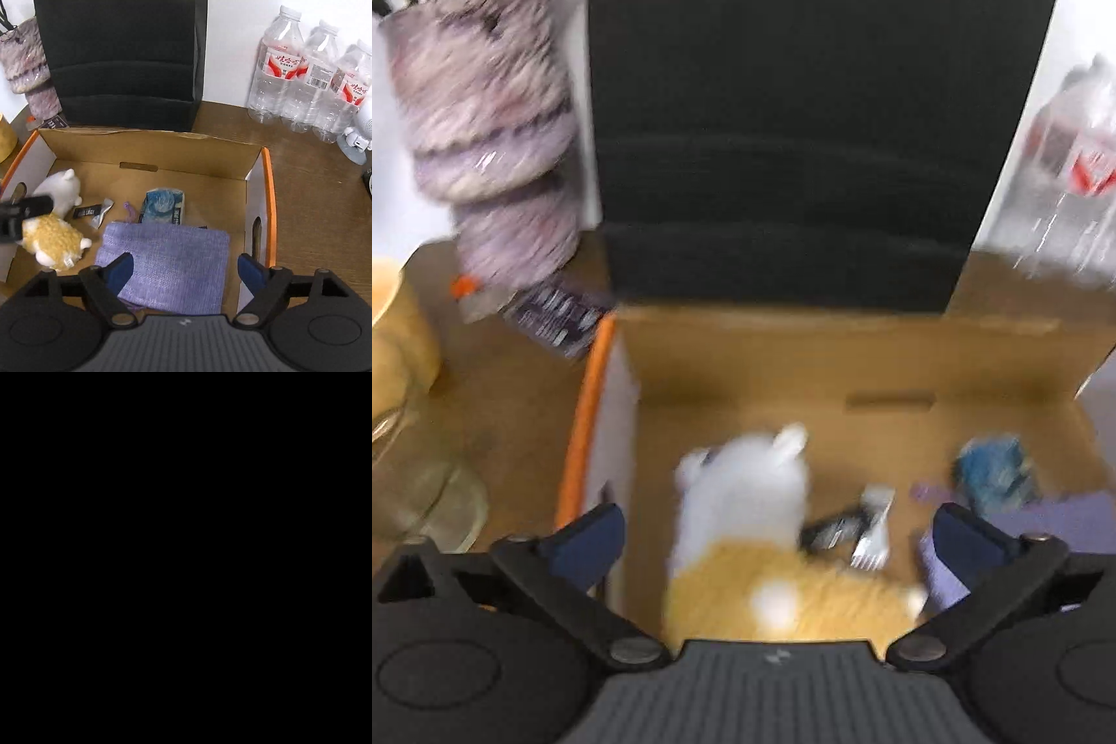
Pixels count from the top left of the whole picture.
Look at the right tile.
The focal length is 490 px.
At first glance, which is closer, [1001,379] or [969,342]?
[969,342]

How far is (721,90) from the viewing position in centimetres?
23.6

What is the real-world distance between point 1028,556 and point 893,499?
0.177 m

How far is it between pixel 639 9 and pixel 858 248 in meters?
0.205

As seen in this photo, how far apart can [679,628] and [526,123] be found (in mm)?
296

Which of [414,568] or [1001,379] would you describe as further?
[1001,379]

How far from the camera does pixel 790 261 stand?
0.324 metres

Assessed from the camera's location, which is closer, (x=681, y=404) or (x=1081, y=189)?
(x=681, y=404)

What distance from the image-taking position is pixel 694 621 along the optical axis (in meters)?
0.158

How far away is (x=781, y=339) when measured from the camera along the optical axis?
0.252 meters

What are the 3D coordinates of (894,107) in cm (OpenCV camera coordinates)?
(8.2, -15.0, 23.7)

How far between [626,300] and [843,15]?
239mm

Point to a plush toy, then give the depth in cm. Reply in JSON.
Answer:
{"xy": [758, 538], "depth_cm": 18.3}

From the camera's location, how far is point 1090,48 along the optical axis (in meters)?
0.256

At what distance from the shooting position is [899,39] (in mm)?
206

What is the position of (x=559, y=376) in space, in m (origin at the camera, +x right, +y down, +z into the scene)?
(-0.121, 0.002, 0.303)

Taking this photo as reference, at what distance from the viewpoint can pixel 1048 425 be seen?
0.284 metres

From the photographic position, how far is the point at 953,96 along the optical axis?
0.742ft
